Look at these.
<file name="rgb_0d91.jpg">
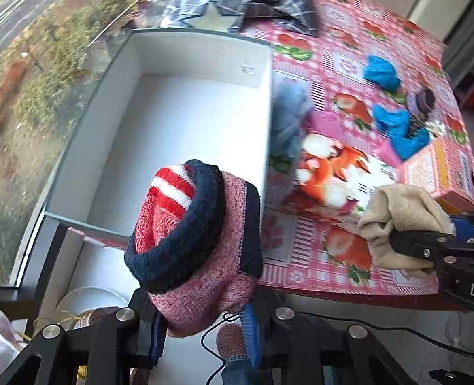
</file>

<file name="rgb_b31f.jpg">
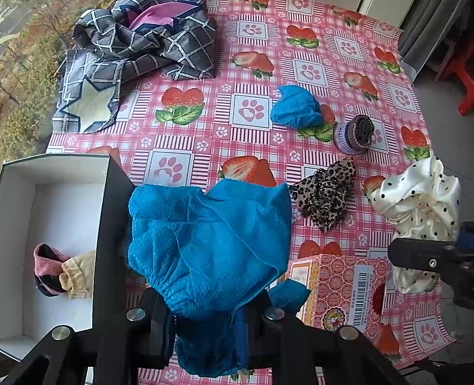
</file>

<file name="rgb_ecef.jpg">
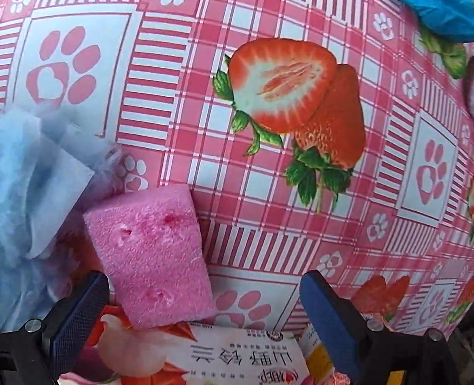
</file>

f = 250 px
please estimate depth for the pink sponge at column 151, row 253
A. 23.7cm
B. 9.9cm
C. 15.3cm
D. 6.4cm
B. 9.9cm
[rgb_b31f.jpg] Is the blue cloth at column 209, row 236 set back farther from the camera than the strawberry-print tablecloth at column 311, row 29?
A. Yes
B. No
B. No
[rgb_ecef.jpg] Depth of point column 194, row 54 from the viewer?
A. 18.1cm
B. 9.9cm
B. 9.9cm
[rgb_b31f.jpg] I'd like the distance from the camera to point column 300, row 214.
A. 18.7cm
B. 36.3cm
B. 36.3cm
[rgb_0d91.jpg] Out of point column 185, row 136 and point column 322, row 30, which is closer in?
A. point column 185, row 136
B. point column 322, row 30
A. point column 185, row 136
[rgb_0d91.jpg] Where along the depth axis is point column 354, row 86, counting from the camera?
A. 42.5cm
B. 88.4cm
A. 42.5cm
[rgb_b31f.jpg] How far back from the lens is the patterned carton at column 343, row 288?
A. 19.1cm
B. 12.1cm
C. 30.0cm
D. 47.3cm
A. 19.1cm
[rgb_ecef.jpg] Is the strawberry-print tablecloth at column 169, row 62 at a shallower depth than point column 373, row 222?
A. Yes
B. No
A. Yes
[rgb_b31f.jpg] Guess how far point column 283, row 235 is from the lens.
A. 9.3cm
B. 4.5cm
A. 9.3cm
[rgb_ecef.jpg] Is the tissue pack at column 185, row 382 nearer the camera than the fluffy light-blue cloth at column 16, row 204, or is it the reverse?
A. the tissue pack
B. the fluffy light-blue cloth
B. the fluffy light-blue cloth
